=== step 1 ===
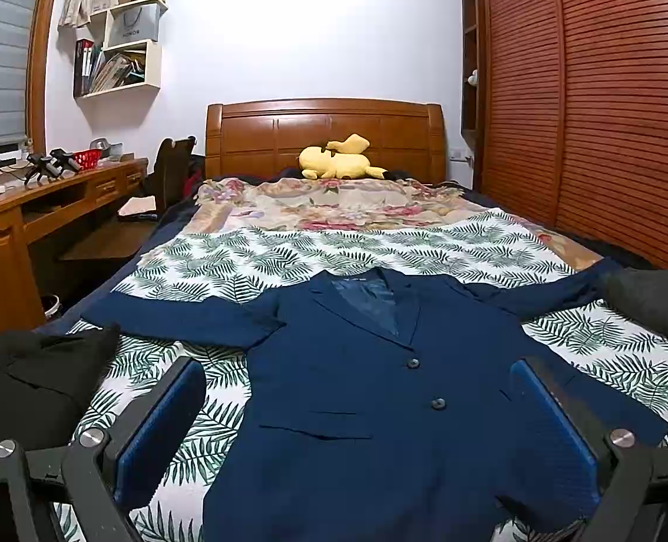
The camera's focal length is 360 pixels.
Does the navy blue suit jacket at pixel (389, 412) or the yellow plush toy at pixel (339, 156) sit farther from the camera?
The yellow plush toy
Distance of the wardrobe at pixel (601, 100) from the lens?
2.6 feet
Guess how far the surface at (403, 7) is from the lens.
5.4 feet
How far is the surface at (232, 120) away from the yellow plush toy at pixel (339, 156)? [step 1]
2.0 feet
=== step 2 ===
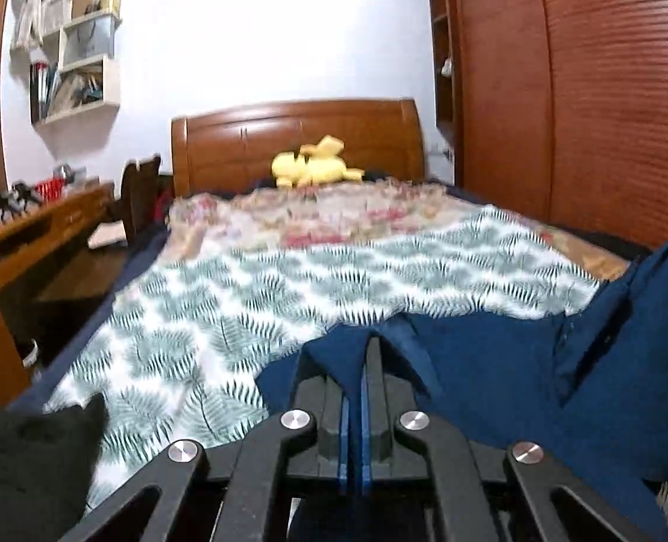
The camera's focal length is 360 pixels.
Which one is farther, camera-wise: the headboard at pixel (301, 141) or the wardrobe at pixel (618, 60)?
The headboard
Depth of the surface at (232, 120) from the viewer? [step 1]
5.8 feet
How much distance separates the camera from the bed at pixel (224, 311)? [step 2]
2.2 feet
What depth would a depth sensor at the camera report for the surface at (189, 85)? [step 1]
5.6 feet
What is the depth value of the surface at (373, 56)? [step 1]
5.7 feet
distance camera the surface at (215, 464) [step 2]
0.2 feet
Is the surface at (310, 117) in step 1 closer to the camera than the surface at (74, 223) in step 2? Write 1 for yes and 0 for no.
0
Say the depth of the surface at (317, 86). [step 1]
5.8 feet
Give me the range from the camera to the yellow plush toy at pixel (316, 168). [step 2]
5.3 feet
